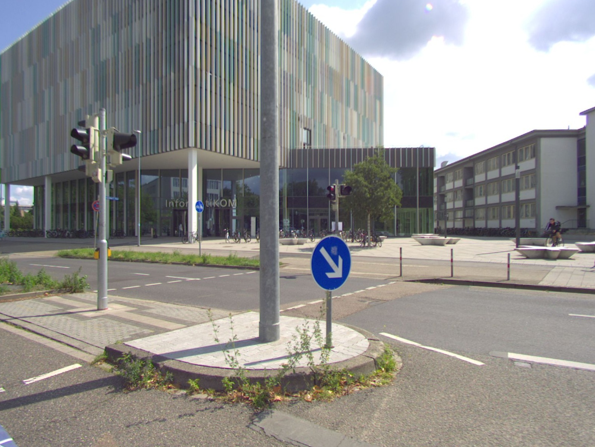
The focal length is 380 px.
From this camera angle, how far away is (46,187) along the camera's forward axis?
48.4m

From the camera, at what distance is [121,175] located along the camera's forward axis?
44691 mm

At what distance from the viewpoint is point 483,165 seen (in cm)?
5452

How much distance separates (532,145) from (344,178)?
2944 centimetres

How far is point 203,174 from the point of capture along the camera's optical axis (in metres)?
44.0

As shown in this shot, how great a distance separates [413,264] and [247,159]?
24.8m

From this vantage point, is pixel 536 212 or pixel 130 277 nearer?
pixel 130 277

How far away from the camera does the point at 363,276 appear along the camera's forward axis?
45.2ft

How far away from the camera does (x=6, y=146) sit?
182 ft

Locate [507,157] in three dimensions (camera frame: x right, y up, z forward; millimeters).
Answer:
(25942, 7926, 48903)

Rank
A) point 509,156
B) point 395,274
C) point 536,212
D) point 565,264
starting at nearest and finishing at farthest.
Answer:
point 395,274 → point 565,264 → point 536,212 → point 509,156

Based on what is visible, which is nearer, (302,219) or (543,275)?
(543,275)

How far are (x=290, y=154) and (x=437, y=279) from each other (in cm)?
3381

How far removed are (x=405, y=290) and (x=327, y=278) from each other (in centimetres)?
346

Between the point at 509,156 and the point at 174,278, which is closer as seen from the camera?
the point at 174,278

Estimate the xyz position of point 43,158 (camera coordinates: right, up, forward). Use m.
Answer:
(-33.70, 8.41, 48.01)

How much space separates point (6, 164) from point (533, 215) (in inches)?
2885

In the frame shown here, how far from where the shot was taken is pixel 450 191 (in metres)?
66.0

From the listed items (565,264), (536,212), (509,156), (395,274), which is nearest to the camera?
(395,274)

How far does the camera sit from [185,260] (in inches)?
736

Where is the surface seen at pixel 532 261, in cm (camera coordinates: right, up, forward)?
(998, -155, 1682)

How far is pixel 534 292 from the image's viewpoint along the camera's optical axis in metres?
10.5

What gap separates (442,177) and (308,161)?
35.1 metres
